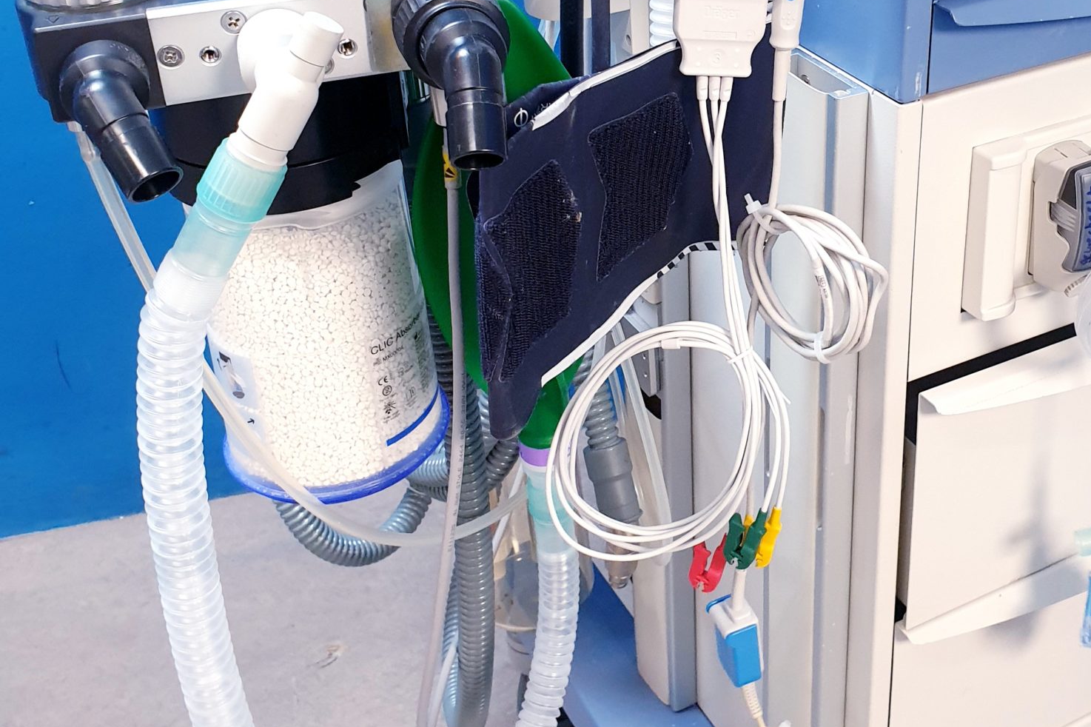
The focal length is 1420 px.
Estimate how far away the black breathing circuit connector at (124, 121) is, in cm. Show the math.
Edge pixels: (91, 41), (145, 201)
True size ≈ 6.1 cm
Size in pixels = √((145 − 91)² + (201 − 41)²) = 169 px
Depth = focal length × true size ÷ size in pixels = 1420 × 6.1 ÷ 169 = 51.3 cm
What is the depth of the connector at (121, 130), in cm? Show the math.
Edge pixels: (91, 41), (145, 201)
True size ≈ 6.1 cm
Size in pixels = √((145 − 91)² + (201 − 41)²) = 169 px
Depth = focal length × true size ÷ size in pixels = 1420 × 6.1 ÷ 169 = 51.3 cm
